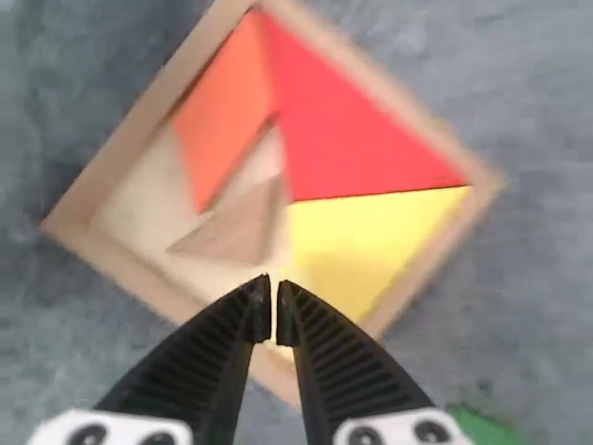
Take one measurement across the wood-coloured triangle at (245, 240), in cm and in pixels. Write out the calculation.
True size: about 2.6 cm
Edge pixels: (218, 207), (261, 259)
Size in pixels = sqrt((261 - 218)^2 + (259 - 207)^2) = 67 px
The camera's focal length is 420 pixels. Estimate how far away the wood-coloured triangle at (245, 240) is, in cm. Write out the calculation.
Distance = focal length * true size / size in pixels = 420 * 2.6 / 67 = 16.3 cm
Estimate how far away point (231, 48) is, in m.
0.145
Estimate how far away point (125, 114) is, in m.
0.153
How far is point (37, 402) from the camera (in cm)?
16.1
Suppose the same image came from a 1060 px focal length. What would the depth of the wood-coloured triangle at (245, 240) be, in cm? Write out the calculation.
Distance = focal length * true size / size in pixels = 1060 * 2.6 / 67 = 41.1 cm
